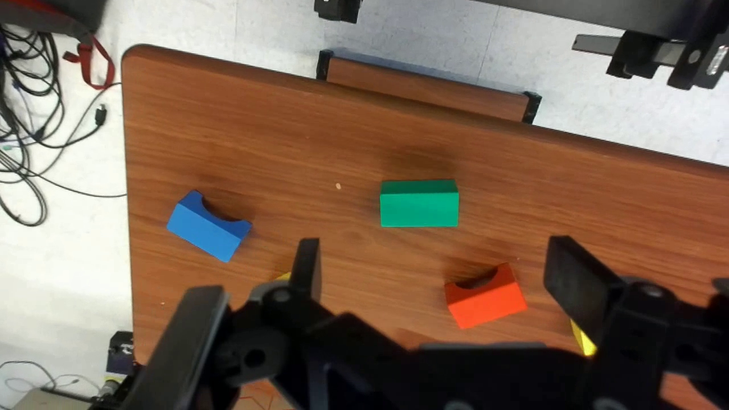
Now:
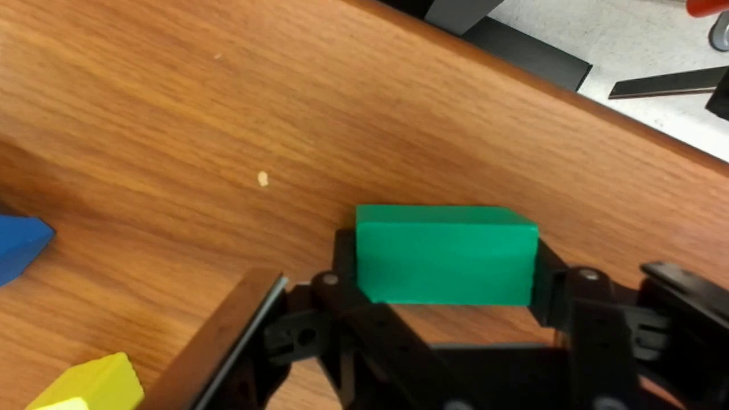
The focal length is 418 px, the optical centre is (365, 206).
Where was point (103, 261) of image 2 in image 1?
[275, 233]
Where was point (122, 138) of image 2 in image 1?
[272, 179]
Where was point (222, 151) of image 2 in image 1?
[317, 177]
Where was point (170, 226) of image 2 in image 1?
[301, 214]
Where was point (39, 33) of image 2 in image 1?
[229, 142]
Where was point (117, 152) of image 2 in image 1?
[271, 186]
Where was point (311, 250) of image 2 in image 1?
[365, 214]
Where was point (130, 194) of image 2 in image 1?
[281, 203]
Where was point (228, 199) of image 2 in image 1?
[324, 198]
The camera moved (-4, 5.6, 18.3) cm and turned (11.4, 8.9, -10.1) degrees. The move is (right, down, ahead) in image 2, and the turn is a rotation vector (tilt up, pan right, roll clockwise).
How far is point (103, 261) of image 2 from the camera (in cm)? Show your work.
In image 1: (275, 233)
Lens distortion: small
Corrected for the turn = (275, 233) rotated by (-11.4, -8.9, 10.1) degrees = (189, 298)
Disparity in x = 189 - 103 = 86 px
Pixels from centre = 189 - 365 = -176 px
Depth = (focal length * move right - pixels from centre * move ahead) / disparity = (418 * (-4) - (-176) * 18.3) / 86 = (-1672 - (-3220.8)) / 86 = 1548.8 / 86 = 18.0 cm
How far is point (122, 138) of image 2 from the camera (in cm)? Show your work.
In image 1: (272, 179)
Lens distortion: small
Corrected for the turn = (272, 179) rotated by (-11.4, -8.9, 10.1) degrees = (200, 240)
Disparity in y = 240 - 138 = 102 px
Pixels from centre = 240 - 206 = 34 px
Depth = (focal length * move down - pixels from centre * move ahead) / disparity = (418 * 5.6 - 34 * 18.3) / 102 = (2340.8 - 622.2) / 102 = 1718.6 / 102 = 16.8 cm
